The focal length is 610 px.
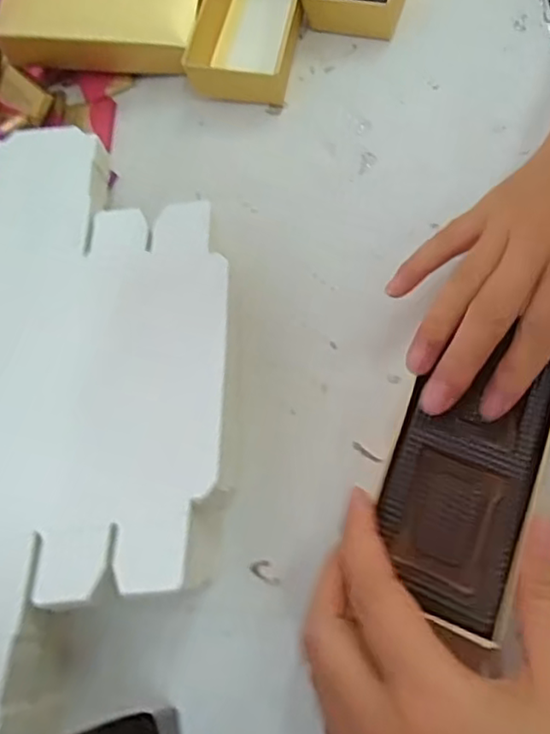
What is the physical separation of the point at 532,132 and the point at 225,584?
26.1 cm

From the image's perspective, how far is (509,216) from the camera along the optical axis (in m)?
0.25

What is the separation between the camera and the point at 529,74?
310 mm

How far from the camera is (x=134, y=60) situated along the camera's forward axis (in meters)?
0.36

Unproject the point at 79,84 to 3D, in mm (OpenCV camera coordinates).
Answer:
(-126, -183, 384)

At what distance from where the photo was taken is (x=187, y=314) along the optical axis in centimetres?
28.8

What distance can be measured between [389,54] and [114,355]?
232 mm

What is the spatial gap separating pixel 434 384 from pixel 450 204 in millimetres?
112

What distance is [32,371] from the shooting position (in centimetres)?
29.7

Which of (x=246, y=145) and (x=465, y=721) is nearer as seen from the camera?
(x=465, y=721)

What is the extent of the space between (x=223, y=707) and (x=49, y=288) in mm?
184

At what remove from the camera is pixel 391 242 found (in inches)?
12.12

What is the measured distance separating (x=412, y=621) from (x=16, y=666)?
0.473 ft

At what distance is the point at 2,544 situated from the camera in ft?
0.92

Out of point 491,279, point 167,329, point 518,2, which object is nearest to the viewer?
point 491,279

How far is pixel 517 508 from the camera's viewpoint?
0.25 metres

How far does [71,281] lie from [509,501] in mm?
212

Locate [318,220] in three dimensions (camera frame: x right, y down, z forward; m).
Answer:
(0.023, -0.079, 0.322)

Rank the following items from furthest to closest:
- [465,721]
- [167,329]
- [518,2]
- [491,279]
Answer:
[518,2], [167,329], [491,279], [465,721]

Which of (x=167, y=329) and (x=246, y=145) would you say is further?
(x=246, y=145)

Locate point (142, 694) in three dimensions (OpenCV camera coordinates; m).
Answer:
(-0.046, 0.116, 0.293)

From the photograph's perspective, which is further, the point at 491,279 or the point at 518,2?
the point at 518,2

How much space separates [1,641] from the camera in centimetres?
27.3
